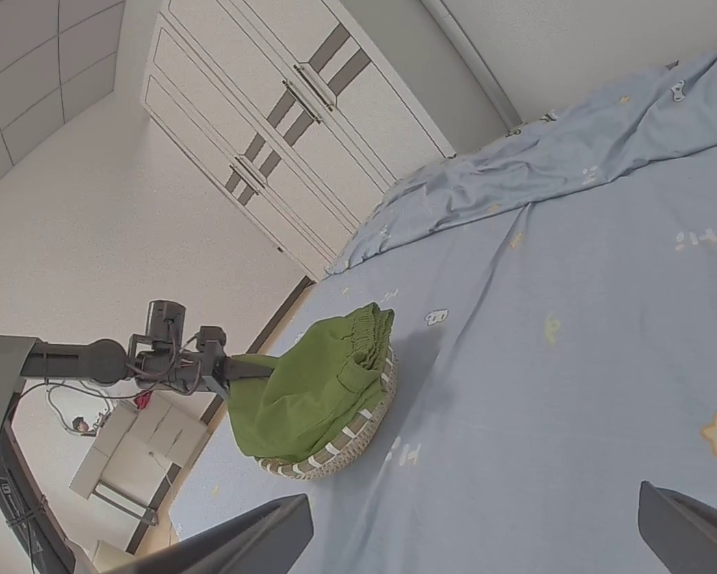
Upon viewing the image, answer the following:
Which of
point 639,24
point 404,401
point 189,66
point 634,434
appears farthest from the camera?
point 189,66

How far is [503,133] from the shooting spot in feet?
4.96

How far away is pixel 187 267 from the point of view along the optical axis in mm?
3213

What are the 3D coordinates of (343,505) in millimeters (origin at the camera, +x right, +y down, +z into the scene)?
(-32, 274, 412)

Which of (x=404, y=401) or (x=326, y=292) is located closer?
(x=404, y=401)

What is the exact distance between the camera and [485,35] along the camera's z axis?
132.1cm

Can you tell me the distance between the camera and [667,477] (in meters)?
0.17

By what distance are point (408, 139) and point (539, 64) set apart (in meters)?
0.68

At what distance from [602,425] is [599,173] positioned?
0.46 metres

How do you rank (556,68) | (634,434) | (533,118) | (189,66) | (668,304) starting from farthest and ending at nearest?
(189,66), (533,118), (556,68), (668,304), (634,434)

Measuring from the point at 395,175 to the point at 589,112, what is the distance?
98.5cm

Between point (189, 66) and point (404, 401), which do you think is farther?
point (189, 66)

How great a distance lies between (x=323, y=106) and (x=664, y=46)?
1.39 meters

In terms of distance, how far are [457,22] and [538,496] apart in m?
1.76

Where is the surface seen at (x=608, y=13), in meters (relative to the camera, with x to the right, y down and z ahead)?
(0.852, -1.097, 0.948)

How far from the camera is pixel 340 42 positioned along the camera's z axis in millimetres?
1215

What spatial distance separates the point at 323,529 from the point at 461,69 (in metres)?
1.71

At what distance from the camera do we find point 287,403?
461 millimetres

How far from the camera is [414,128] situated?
1316mm

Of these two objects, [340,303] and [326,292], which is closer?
[340,303]

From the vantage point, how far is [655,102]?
44.9cm

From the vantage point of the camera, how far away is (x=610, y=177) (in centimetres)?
48.1

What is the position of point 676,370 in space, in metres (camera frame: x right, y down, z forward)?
(0.262, 0.067, 0.213)
